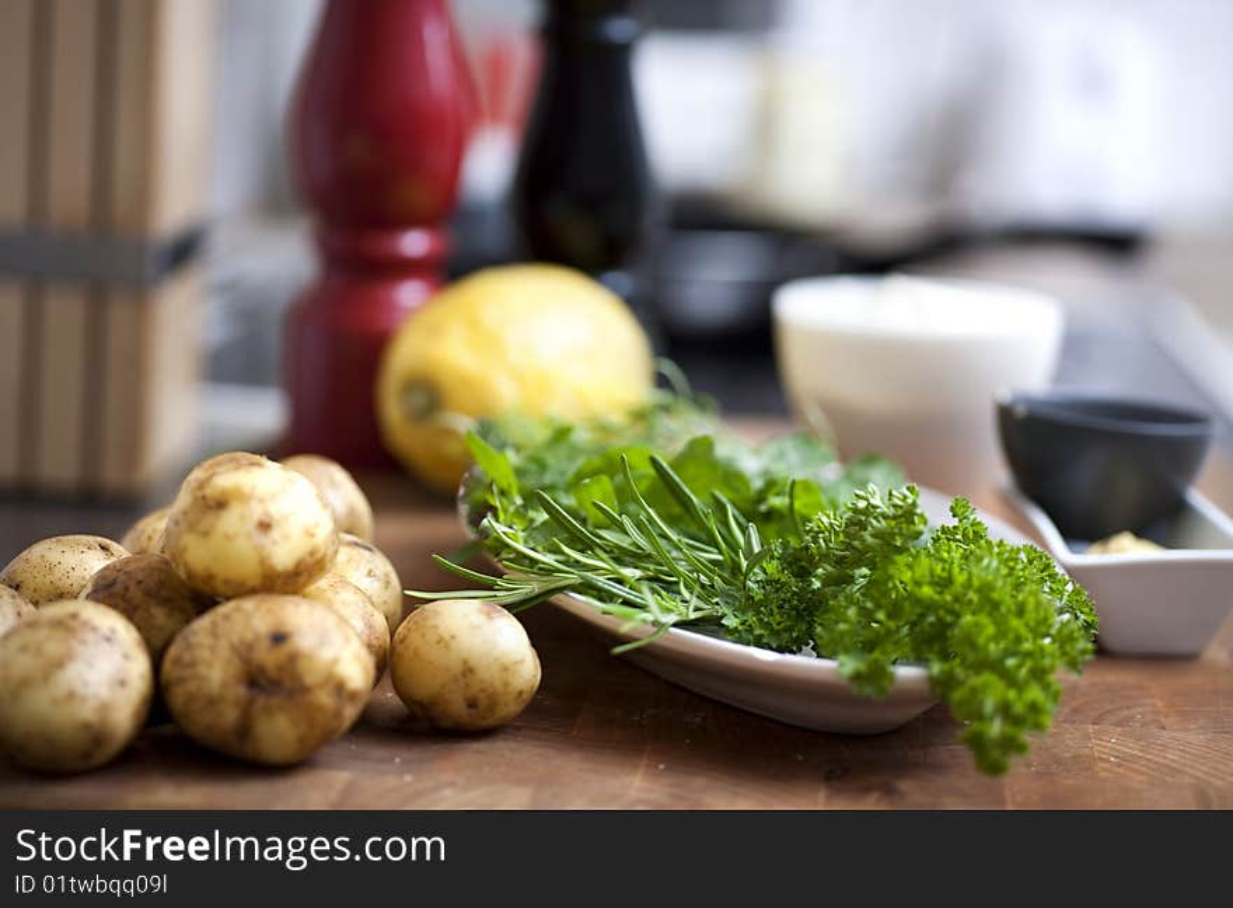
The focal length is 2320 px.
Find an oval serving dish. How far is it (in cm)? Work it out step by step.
Location: (779, 670)
Endpoints: (464, 519), (918, 666)
Span in pixels = √((918 - 464)² + (666 - 519)²) = 477 px
Actual span ≈ 12.3 cm
Depth = focal length · actual span / span in pixels = 2320 · 12.3 / 477 = 59.8 cm
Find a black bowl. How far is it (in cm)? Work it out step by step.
Location: (1101, 458)
Endpoints: (1003, 444), (1197, 470)
Span in pixels = √((1197 - 1003)² + (470 - 444)²) = 196 px
Actual span ≈ 6.1 cm
Depth = focal length · actual span / span in pixels = 2320 · 6.1 / 196 = 72.2 cm
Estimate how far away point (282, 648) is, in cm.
55.3
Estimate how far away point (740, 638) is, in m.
0.602
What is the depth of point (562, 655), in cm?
66.0
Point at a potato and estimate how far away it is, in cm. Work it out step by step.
Location: (266, 678)
Endpoints: (163, 684), (370, 670)
Span in pixels = √((370 - 163)² + (684 - 670)²) = 207 px
Actual span ≈ 5.0 cm
Depth = focal length · actual span / span in pixels = 2320 · 5.0 / 207 = 56.0 cm
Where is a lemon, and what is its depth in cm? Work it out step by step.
Location: (505, 362)
Endpoints: (379, 407), (631, 317)
Span in pixels = √((631 - 379)² + (407 - 317)²) = 268 px
Actual span ≈ 9.5 cm
Depth = focal length · actual span / span in pixels = 2320 · 9.5 / 268 = 82.2 cm
